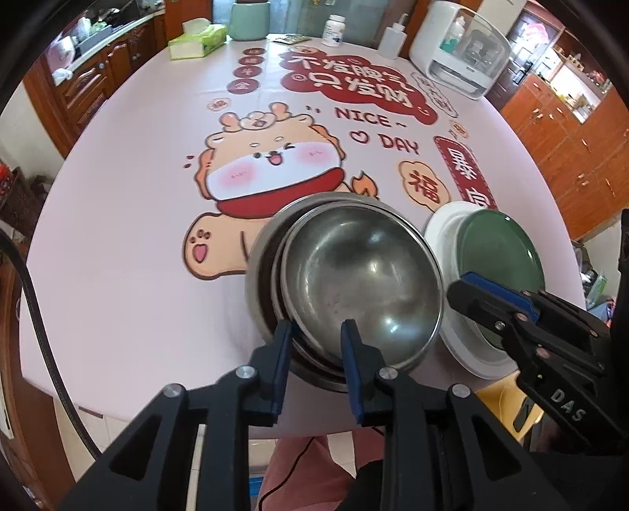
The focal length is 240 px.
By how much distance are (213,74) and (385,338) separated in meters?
0.500

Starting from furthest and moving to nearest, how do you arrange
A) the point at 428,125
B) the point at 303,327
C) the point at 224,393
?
1. the point at 428,125
2. the point at 303,327
3. the point at 224,393

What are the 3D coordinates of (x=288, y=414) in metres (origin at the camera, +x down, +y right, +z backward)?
(0.122, -0.020, -0.173)

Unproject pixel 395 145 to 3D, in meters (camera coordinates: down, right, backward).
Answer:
(-0.178, 0.122, -0.309)

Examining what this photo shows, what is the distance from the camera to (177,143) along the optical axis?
246mm

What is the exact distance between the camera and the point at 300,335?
0.121m

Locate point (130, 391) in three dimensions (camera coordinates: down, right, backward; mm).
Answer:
(112, -164, -149)

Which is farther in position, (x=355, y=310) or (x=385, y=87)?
(x=385, y=87)

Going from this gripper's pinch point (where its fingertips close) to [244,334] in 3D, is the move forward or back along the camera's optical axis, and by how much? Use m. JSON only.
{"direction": "forward", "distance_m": 0.059}

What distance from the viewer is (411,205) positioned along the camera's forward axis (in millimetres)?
270

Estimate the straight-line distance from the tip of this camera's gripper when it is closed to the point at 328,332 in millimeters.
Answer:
9

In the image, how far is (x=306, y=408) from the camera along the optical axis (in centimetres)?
17.7

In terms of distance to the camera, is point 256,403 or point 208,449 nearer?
point 208,449

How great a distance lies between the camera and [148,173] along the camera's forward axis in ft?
0.736

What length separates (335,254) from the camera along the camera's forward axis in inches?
5.74

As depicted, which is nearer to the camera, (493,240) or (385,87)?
(493,240)

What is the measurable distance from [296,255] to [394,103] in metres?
0.414

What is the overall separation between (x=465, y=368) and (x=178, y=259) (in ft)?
0.975

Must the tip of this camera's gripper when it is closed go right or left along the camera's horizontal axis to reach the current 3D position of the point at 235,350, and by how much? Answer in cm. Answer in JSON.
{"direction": "left", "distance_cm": 6.4}

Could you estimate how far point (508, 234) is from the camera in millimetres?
237

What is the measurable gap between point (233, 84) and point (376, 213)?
1.183 ft

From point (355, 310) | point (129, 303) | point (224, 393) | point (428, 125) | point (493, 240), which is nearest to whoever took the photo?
point (224, 393)

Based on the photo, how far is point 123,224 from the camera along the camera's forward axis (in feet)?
0.651

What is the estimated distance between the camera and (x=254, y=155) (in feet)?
0.838

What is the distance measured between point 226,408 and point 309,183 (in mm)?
235

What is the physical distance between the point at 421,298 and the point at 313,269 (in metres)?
0.076

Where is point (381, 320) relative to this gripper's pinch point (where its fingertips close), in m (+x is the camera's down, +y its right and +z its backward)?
(-0.002, 0.043, -0.014)
